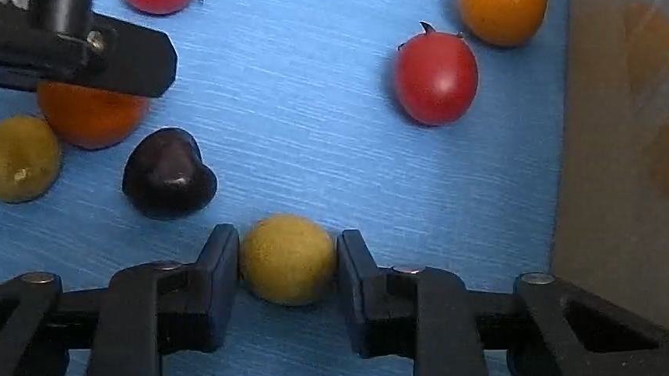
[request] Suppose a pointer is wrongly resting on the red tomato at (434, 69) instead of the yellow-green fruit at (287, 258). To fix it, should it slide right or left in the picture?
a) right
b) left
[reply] b
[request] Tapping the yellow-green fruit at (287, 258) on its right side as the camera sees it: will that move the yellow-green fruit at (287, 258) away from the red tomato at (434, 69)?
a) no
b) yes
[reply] b
